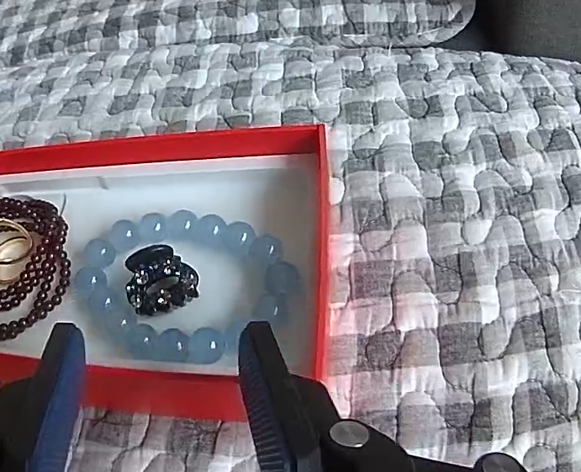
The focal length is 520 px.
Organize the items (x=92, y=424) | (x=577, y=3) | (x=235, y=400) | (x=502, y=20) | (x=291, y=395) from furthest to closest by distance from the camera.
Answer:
(x=502, y=20) > (x=577, y=3) > (x=92, y=424) > (x=235, y=400) > (x=291, y=395)

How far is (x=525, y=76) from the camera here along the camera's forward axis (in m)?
0.267

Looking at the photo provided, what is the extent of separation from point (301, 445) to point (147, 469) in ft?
0.409

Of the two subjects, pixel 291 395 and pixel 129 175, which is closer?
pixel 291 395

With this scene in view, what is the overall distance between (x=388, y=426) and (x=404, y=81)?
0.592 feet

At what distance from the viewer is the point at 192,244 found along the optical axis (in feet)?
0.606

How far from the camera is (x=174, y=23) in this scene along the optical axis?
0.358 metres

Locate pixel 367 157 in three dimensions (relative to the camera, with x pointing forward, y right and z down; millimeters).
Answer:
(246, 38, -37)

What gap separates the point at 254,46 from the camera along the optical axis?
1.030 feet

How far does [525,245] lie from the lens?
0.692 ft

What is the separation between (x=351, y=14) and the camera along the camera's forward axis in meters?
0.339

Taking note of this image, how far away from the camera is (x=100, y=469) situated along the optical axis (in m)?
0.177

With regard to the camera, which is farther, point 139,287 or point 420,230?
point 420,230

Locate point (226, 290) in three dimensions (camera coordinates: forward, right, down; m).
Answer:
(0.174, -0.021, 0.018)

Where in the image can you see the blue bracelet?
(181,336)

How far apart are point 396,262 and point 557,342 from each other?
0.077 m

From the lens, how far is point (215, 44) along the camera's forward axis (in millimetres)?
322

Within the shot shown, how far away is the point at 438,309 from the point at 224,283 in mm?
88
